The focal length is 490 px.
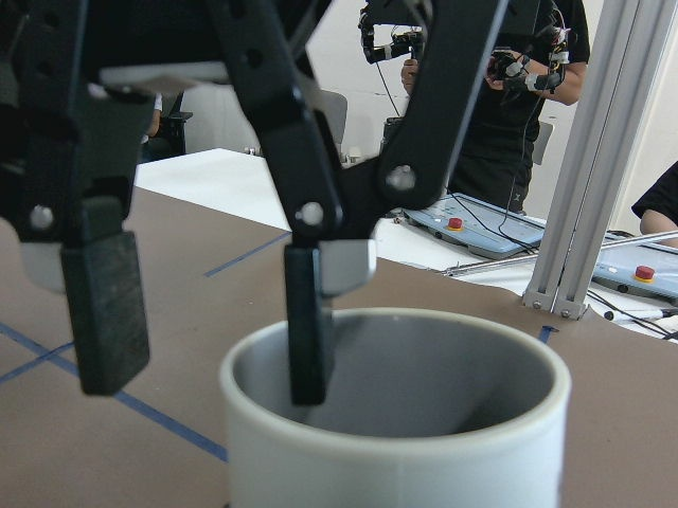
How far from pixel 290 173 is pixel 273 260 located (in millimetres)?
586

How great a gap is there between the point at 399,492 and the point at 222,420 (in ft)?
1.129

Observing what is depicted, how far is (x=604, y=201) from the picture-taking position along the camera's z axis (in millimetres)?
517

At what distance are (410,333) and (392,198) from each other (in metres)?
0.064

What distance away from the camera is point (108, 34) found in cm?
10.2

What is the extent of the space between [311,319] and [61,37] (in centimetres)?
8.0

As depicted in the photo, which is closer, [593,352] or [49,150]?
[49,150]

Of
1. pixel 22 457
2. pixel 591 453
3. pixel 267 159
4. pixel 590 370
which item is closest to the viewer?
pixel 267 159

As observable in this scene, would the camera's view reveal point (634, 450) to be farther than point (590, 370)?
No

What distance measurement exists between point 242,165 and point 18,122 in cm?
144.3

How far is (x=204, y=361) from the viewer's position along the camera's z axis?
1.547 feet

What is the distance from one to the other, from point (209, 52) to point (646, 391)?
527 millimetres

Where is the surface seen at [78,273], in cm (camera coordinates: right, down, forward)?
(-6.1, 0.5, 11.5)

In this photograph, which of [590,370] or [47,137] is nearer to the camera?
[47,137]

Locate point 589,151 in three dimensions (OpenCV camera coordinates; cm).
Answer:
(25.8, -10.4, 50.7)

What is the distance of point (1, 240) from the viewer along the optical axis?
0.680m

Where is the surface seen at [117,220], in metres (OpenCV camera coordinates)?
(-0.055, -0.008, 0.122)

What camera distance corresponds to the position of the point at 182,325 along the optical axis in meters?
0.523

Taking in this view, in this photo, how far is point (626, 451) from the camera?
0.401m

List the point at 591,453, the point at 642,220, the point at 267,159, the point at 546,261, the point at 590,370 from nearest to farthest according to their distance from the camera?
1. the point at 267,159
2. the point at 591,453
3. the point at 590,370
4. the point at 546,261
5. the point at 642,220

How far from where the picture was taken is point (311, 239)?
11.0cm

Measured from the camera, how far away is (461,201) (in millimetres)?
1220

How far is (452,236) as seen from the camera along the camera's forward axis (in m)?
1.024
